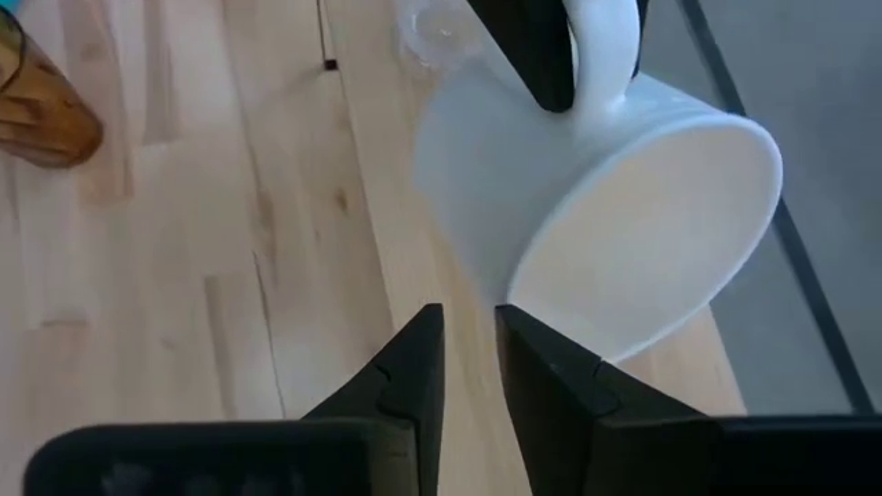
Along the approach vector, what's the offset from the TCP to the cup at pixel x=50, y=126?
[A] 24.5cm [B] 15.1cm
[A] 24.5cm
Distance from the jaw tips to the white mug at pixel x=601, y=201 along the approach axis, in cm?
1.6cm
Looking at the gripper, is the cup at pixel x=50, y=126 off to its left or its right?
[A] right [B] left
[B] left
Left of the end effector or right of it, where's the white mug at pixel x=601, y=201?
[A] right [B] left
[A] right
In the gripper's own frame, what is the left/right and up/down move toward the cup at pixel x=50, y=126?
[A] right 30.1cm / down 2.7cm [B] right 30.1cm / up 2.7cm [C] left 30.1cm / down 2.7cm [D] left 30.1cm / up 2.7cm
[D] left 30.1cm / up 2.7cm
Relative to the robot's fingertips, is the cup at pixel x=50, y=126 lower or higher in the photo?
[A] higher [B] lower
[A] higher
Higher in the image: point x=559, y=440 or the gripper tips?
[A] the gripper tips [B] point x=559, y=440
[A] the gripper tips
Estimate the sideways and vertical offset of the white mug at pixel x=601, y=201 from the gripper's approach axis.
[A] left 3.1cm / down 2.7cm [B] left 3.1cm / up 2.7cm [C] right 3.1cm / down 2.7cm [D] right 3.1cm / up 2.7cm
[D] right 3.1cm / up 2.7cm
